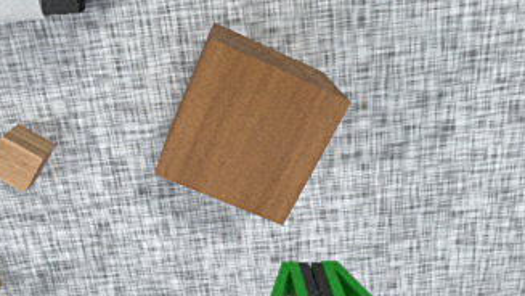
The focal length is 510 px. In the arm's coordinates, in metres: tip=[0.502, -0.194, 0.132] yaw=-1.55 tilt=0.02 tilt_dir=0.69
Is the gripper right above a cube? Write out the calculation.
Cube: at (251, 126)
Where the gripper would land: (272, 142)
Offset right in the image ≈ -0.008 m
Offset up in the image ≈ 0.006 m
Image right, in the arm's axes = (cos(yaw), sin(yaw)) = (cos(-1.55), sin(-1.55)) = (0.021, -1.000)
Image up, in the arm's axes = (-sin(yaw), cos(yaw)) = (1.000, 0.021)
Move = offset right * image right + offset up * image up = -0.008 * (0.021, -1.000) + 0.006 * (1.000, 0.021) = (0.006, 0.008) m
Goal = tip + move = (0.502, -0.194) + (0.006, 0.008) = (0.508, -0.186) m
Length of the move = sqrt(0.006^2 + 0.008^2) = 0.010 m
Lined up (within 0.02 m)? 0.010 < 0.02, so yes
